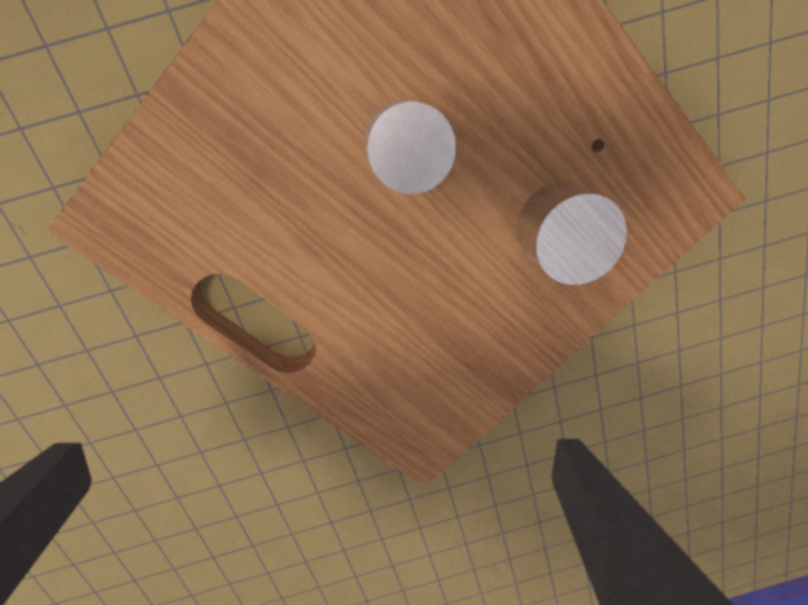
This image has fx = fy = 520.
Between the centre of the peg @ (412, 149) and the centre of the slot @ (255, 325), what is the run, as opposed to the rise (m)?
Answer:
0.083
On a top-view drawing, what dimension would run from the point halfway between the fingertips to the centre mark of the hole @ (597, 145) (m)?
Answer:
0.108
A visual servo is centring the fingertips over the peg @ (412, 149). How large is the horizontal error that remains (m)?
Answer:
0.063
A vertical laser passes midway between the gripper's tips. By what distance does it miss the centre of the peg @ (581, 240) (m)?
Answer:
0.086
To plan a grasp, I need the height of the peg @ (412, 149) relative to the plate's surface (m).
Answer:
0.021
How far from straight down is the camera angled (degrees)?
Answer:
23
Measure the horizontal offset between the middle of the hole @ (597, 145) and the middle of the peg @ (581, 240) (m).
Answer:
0.029
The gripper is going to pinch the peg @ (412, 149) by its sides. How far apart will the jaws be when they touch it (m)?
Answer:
0.025
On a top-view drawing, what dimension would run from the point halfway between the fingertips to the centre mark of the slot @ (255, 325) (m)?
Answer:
0.029
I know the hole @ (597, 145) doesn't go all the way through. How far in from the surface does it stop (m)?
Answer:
0.006
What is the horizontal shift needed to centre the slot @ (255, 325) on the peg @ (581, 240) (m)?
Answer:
0.114
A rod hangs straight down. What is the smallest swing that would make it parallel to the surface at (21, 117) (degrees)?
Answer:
90
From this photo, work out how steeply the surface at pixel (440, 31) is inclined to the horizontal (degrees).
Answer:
0
